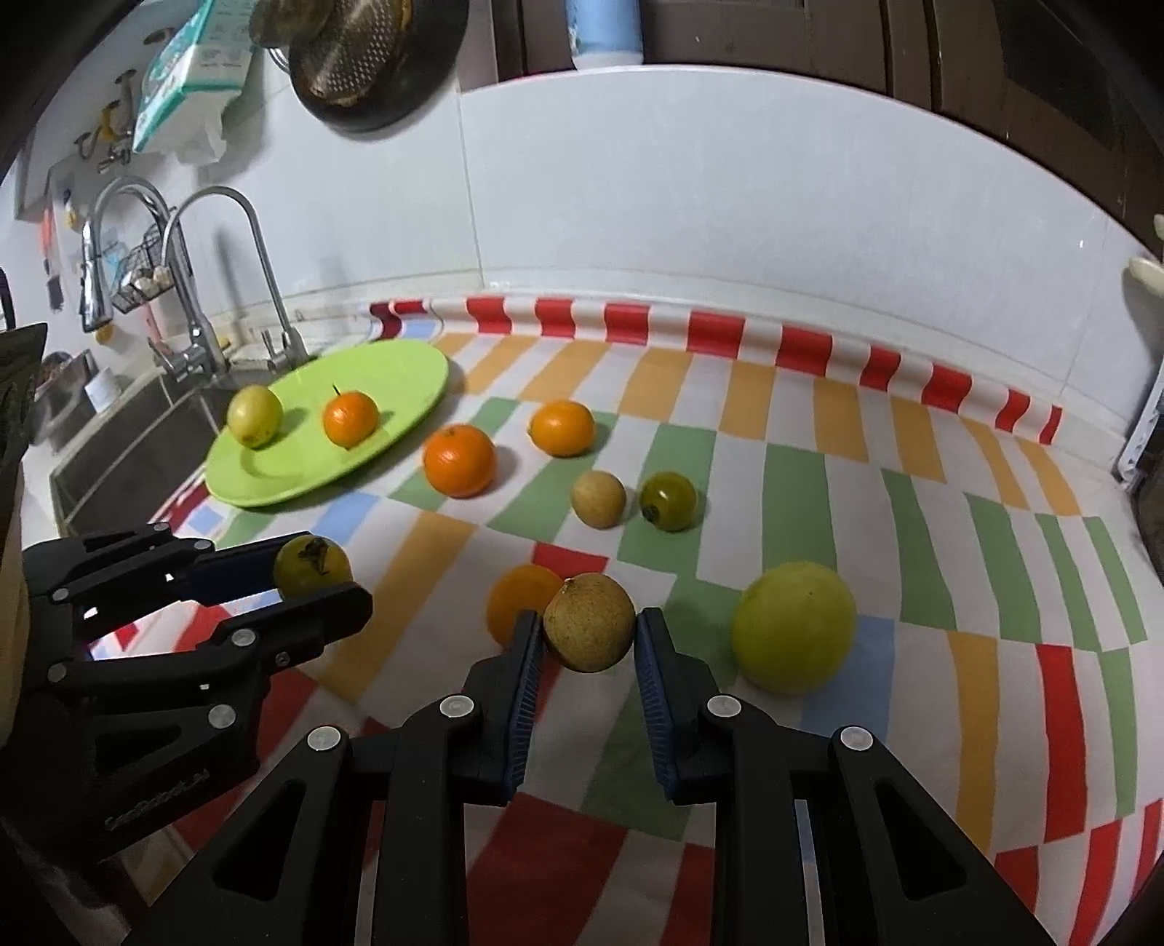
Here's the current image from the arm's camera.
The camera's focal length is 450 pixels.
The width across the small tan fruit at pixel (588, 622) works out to 2.4 centimeters.
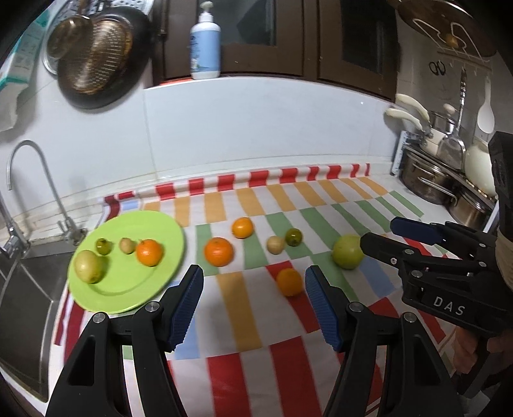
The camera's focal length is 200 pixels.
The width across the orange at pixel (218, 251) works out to 4.0 centimeters.
